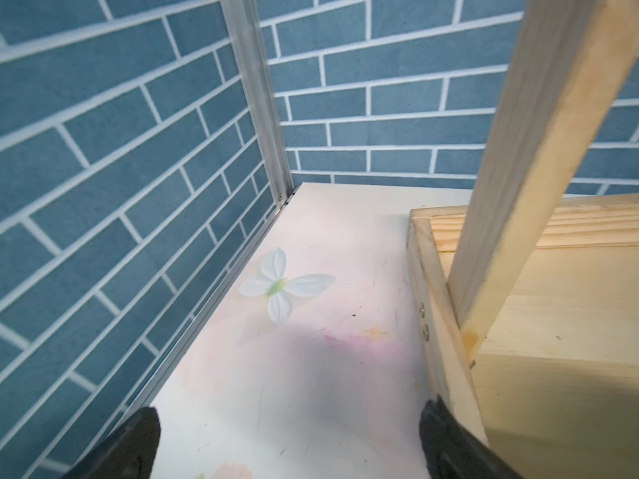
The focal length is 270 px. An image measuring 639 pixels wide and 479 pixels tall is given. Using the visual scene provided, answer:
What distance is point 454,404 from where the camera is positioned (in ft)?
0.541

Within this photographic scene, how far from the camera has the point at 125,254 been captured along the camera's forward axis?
0.275m

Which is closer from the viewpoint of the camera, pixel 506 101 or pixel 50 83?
pixel 506 101

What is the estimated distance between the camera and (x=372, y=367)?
23.9 cm

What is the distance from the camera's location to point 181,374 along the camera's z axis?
246 mm

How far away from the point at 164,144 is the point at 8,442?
0.303 m

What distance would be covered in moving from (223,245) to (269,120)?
0.202 metres

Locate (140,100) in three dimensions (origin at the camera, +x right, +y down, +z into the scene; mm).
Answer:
(-192, -138, 273)

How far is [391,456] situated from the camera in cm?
19.1

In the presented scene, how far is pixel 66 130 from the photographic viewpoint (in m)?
0.216

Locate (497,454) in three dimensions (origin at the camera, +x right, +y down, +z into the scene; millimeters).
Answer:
(115, 133, 184)

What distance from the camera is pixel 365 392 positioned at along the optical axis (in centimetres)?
22.4

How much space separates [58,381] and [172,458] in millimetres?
142

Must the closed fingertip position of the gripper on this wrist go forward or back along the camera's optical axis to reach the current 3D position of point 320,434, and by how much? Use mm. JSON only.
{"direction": "forward", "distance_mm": 113}

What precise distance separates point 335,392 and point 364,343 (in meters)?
0.051

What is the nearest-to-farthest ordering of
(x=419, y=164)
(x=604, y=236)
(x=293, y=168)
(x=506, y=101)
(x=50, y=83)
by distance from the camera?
(x=506, y=101), (x=50, y=83), (x=604, y=236), (x=419, y=164), (x=293, y=168)

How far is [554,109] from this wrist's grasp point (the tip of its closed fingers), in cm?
13.5

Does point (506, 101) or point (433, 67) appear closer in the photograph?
point (506, 101)

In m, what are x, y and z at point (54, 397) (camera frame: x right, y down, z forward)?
(-0.257, 0.142, 0.221)

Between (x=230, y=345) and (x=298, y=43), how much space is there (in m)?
0.379

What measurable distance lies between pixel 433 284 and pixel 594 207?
0.515 feet

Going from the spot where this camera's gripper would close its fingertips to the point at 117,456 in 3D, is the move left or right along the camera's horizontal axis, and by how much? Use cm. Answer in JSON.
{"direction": "left", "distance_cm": 4.1}

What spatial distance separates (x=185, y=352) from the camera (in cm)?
26.5

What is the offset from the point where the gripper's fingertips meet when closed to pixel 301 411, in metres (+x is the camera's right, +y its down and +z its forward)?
(-0.004, 0.079, 0.125)

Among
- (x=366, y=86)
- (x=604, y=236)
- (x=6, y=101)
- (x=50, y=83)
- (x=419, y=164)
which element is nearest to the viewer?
(x=6, y=101)

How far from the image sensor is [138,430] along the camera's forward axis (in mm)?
72

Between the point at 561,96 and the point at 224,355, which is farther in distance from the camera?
the point at 224,355
